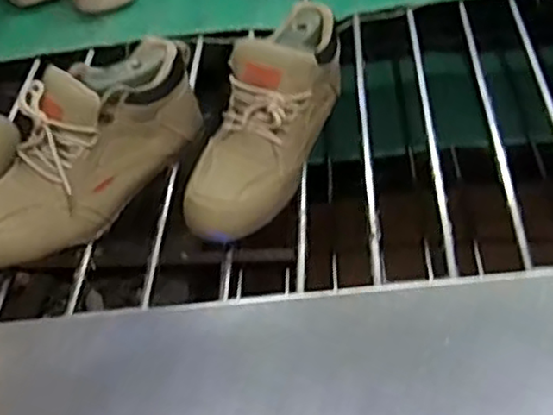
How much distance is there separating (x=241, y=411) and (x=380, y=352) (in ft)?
0.365

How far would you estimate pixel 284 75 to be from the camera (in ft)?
2.143

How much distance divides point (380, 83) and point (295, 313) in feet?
2.771

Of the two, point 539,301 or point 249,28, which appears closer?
point 539,301

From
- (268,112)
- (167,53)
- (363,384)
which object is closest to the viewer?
(363,384)

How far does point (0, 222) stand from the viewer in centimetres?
66.0

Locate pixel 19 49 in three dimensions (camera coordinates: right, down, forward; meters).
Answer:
(-0.340, -0.213, 0.948)

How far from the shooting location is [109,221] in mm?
704

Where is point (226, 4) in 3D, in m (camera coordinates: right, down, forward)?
(-0.069, -0.285, 0.951)

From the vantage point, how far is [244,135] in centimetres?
67.1

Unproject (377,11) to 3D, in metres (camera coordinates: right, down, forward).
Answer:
(0.136, -0.265, 0.891)

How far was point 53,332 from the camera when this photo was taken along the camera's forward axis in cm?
61.4

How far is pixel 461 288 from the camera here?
55.8 cm

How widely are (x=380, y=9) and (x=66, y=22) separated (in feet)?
1.427

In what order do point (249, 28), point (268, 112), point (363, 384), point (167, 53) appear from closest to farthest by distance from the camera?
point (363, 384) < point (268, 112) < point (167, 53) < point (249, 28)

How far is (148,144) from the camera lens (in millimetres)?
714

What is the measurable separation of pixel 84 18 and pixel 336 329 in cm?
63.7

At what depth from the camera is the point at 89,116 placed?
2.140 ft

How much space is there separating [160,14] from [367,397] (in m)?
0.655

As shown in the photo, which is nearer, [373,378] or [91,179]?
[373,378]

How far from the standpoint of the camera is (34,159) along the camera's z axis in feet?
2.234

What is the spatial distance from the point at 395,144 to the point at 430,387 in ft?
2.409
